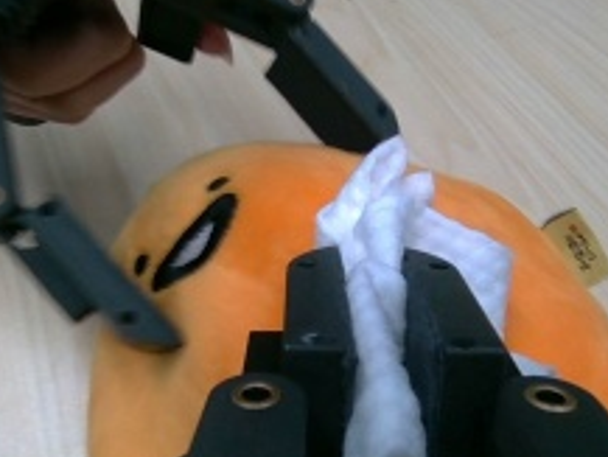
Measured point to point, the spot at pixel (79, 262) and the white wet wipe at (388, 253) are 6.1 cm apart.
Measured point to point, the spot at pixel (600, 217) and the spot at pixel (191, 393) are 21.9 cm apart.
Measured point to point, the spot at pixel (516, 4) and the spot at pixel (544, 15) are 1.7 cm apart.
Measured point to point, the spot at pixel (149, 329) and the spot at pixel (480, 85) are 25.4 cm apart.
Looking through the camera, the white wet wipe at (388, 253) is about 9.9 cm away.
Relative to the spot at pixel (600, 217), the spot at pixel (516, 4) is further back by 9.9 cm.
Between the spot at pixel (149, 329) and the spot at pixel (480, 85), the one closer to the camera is the spot at pixel (149, 329).
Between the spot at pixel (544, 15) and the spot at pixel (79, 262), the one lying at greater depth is the spot at pixel (544, 15).
